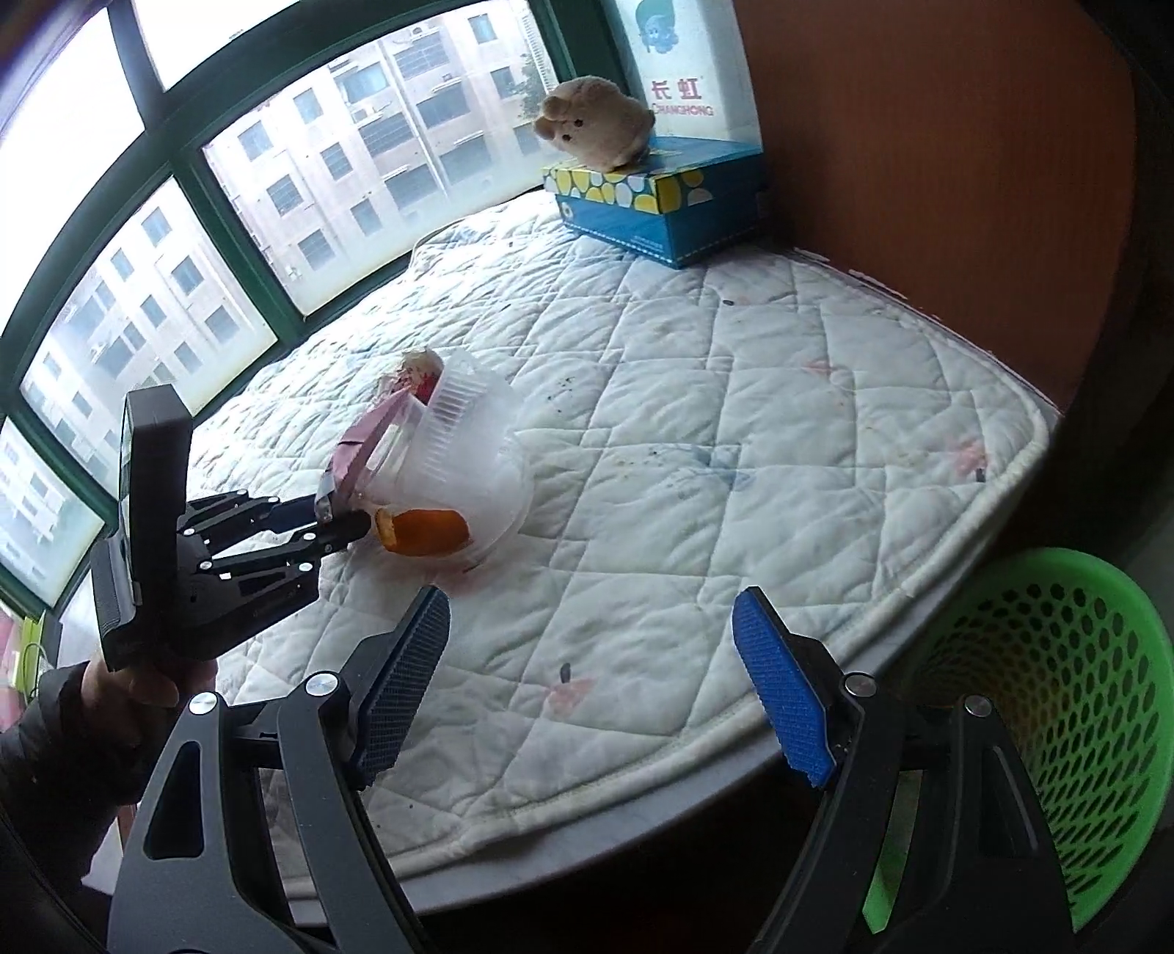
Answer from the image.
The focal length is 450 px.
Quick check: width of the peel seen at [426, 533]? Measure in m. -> about 0.025 m
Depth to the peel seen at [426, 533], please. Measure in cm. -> about 22.3 cm
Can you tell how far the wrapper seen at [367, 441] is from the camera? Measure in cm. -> about 21.5 cm
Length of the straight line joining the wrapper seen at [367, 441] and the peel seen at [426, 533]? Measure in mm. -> about 57 mm
